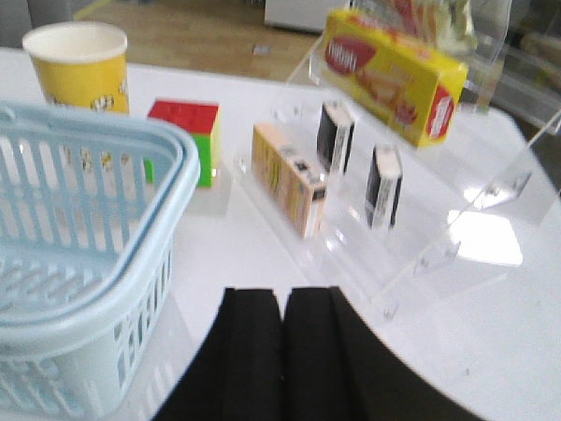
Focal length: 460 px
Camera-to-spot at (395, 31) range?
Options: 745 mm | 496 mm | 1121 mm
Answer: 496 mm
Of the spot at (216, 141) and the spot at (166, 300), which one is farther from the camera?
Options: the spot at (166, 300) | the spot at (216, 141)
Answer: the spot at (216, 141)
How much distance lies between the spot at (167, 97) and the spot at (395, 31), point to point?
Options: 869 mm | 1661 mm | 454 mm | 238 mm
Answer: 454 mm
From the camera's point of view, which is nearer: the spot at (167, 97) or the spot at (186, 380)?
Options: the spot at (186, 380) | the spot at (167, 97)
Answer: the spot at (186, 380)
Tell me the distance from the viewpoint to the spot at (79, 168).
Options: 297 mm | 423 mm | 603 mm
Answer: 423 mm
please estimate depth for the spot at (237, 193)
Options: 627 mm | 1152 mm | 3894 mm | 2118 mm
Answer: 627 mm
